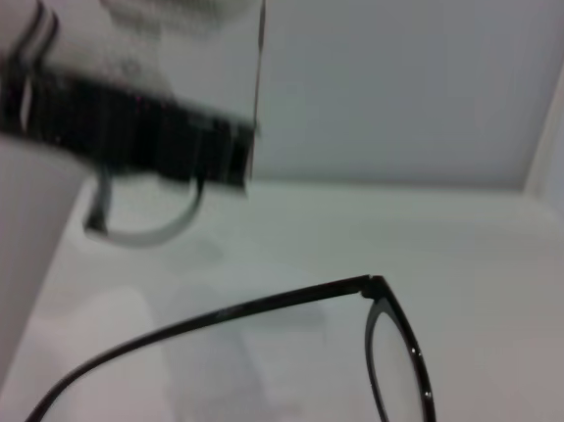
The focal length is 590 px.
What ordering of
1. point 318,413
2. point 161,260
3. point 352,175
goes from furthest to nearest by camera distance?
point 352,175
point 161,260
point 318,413

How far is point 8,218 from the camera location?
741mm

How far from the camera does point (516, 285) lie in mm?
565

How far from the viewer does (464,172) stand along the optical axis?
2.602ft

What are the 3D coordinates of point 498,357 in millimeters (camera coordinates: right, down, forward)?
(171, 116, 470)

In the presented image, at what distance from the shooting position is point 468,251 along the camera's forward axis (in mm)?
613

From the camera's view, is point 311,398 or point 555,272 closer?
point 311,398

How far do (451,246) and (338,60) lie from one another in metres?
0.256

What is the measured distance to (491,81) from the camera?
2.413 ft

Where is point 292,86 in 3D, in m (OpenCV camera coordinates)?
(0.013, -0.150, 0.712)

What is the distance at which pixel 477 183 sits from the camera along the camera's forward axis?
801mm

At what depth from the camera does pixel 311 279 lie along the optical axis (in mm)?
551

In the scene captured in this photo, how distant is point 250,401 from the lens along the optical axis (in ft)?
1.341

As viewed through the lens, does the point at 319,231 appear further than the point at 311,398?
Yes

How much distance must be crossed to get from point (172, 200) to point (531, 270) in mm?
385

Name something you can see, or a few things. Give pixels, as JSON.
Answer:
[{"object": "glasses", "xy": [370, 290]}]

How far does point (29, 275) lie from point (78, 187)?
0.146 m
